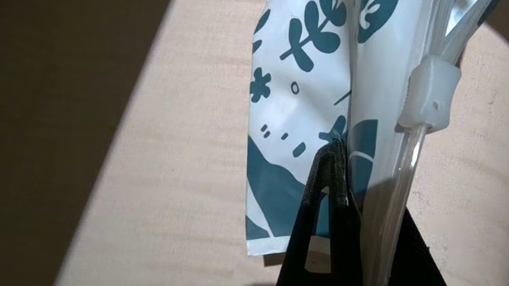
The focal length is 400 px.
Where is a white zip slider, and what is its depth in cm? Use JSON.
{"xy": [434, 78], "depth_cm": 7.1}
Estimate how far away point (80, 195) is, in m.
0.192
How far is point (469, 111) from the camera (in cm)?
19.9
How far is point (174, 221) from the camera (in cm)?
18.7
